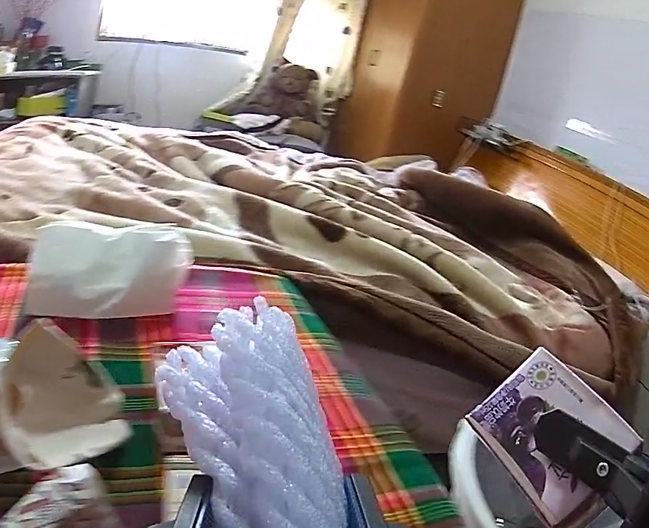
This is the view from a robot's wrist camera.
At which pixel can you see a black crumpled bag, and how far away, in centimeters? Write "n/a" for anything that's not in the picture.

n/a

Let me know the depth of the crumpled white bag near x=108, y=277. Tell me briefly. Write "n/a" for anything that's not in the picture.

Looks like 34.0 centimeters.

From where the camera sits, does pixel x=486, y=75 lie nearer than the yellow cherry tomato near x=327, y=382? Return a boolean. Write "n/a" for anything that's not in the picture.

n/a

